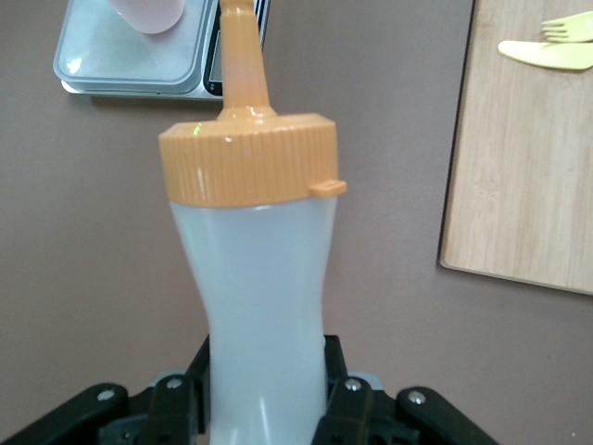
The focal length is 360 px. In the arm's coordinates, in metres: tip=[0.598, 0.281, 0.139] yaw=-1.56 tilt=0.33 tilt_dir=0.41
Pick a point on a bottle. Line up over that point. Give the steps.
Bottle: at (254, 185)
Going straight down, the gripper lands at: (275, 354)
Error right in the image ≈ 0.011 m, ignoring height (the point only appears left of the landing spot because of the viewpoint)
Error up in the image ≈ 0.056 m
Image right, in the arm's axes = (cos(yaw), sin(yaw)) = (cos(-1.56), sin(-1.56)) = (0.011, -1.000)
Image up, in the arm's axes = (-sin(yaw), cos(yaw)) = (1.000, 0.011)
Move = error right × image right + error up × image up = 0.011 × (0.011, -1.000) + 0.056 × (1.000, 0.011) = (0.056, -0.010) m
Goal = tip + move = (0.598, 0.281) + (0.056, -0.010) = (0.654, 0.271) m
Length of the move = √(0.056² + (-0.010)²) = 0.057 m
Lined up before moving (within 0.02 m)? 0.057 ≥ 0.02, so no
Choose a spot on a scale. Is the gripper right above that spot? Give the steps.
Scale: at (104, 57)
Going straight down, the gripper lands at: (275, 354)
Error right in the image ≈ -0.184 m
Error up in the image ≈ 0.248 m
Image right, in the arm's axes = (cos(yaw), sin(yaw)) = (cos(-1.56), sin(-1.56)) = (0.011, -1.000)
Image up, in the arm's axes = (-sin(yaw), cos(yaw)) = (1.000, 0.011)
Move = error right × image right + error up × image up = -0.184 × (0.011, -1.000) + 0.248 × (1.000, 0.011) = (0.246, 0.187) m
Goal = tip + move = (0.598, 0.281) + (0.246, 0.187) = (0.844, 0.468) m
Length of the move = √(0.246² + 0.187²) = 0.309 m
Lined up (within 0.02 m)? 0.309 ≥ 0.02, so no
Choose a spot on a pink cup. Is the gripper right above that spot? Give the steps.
Pink cup: at (146, 16)
Going straight down, the gripper lands at: (275, 354)
Error right in the image ≈ -0.127 m
Error up in the image ≈ 0.264 m
Image right, in the arm's axes = (cos(yaw), sin(yaw)) = (cos(-1.56), sin(-1.56)) = (0.011, -1.000)
Image up, in the arm's axes = (-sin(yaw), cos(yaw)) = (1.000, 0.011)
Move = error right × image right + error up × image up = -0.127 × (0.011, -1.000) + 0.264 × (1.000, 0.011) = (0.263, 0.130) m
Goal = tip + move = (0.598, 0.281) + (0.263, 0.130) = (0.861, 0.411) m
Length of the move = √(0.263² + 0.130²) = 0.293 m
Lined up (within 0.02 m)? 0.293 ≥ 0.02, so no
